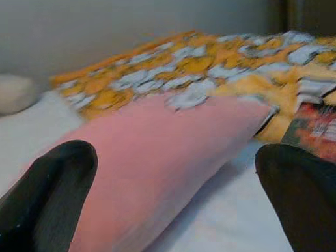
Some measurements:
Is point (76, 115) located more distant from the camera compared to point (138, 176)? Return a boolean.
True
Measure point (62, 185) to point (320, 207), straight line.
Approximately 3 inches
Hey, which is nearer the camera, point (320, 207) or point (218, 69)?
Point (320, 207)
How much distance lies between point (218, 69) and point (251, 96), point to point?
Approximately 12 inches
